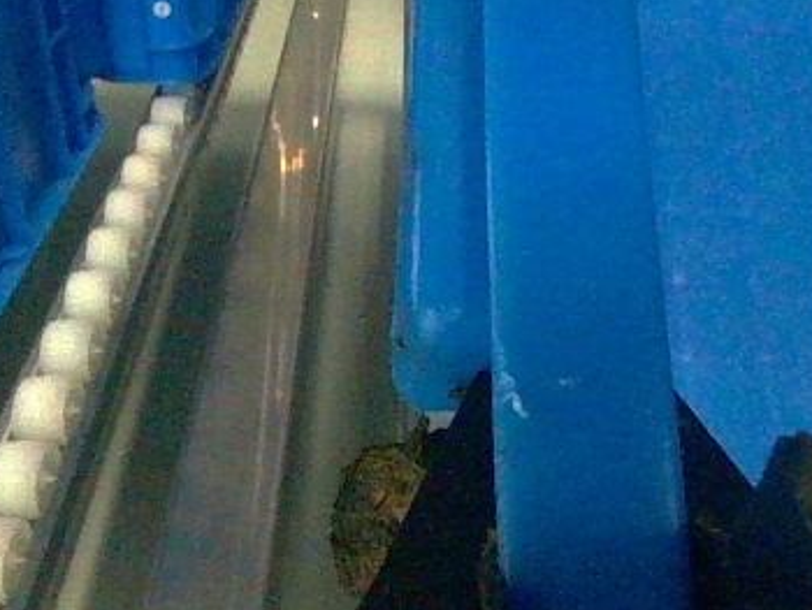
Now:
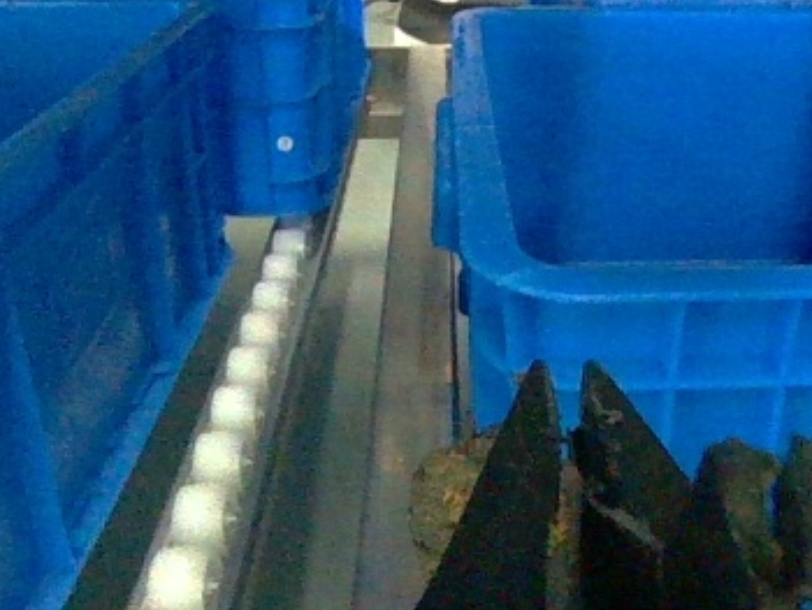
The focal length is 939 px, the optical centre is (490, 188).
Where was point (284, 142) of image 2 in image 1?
[160, 8]
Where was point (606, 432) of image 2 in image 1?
on the gripper
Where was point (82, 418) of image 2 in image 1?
out of view
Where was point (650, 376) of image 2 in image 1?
hidden
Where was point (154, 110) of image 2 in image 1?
out of view
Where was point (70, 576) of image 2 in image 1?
out of view
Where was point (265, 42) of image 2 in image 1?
out of view
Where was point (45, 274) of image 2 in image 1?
out of view
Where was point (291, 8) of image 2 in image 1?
out of view
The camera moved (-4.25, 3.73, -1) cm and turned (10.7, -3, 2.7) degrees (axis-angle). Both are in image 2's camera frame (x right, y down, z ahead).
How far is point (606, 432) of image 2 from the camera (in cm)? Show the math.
Same point in image 1: it moves with the camera, so can't triangulate
Depth ~ 8.5 cm
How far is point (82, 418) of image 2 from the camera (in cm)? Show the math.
Same point in image 1: out of view, so can't triangulate
Depth ~ 36.0 cm
